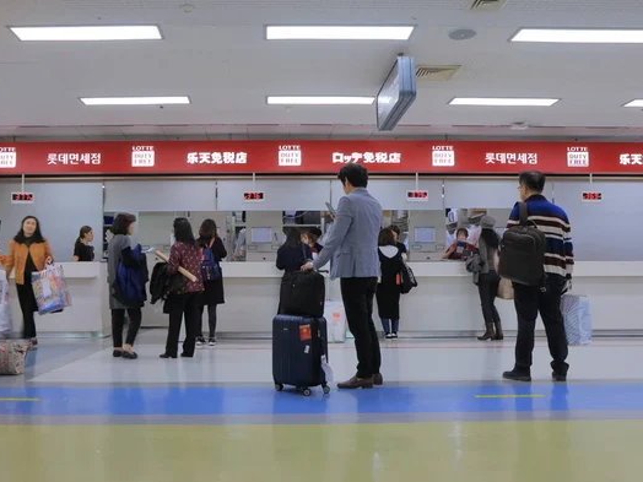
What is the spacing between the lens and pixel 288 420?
320cm

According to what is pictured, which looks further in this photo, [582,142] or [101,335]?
[582,142]

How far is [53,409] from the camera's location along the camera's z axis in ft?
11.6

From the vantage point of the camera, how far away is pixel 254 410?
345 cm

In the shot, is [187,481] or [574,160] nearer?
[187,481]

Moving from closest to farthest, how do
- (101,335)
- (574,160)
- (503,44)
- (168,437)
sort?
(168,437) < (503,44) < (101,335) < (574,160)

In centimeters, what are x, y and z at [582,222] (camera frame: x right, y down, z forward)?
(443, -31, 1027)

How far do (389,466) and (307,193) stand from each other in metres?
7.69

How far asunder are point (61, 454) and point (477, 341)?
17.7 feet

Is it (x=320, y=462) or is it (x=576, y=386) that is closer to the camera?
(x=320, y=462)

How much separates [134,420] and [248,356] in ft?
8.83

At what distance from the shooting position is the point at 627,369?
16.4 feet

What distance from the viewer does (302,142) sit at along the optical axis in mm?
9166

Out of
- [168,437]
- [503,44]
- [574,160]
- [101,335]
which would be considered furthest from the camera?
[574,160]

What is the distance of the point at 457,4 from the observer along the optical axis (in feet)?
15.4

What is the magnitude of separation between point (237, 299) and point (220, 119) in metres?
2.65

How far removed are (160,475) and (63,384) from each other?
2336 mm

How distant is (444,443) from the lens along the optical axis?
276 cm

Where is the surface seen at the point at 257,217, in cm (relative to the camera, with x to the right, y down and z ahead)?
(-105, -38, 989)

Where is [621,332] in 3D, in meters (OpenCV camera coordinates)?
(3.91, 1.20, 7.86)

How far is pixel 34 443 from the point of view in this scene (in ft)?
9.19

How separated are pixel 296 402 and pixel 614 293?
19.0 ft

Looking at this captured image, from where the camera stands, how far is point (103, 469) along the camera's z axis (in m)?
2.43
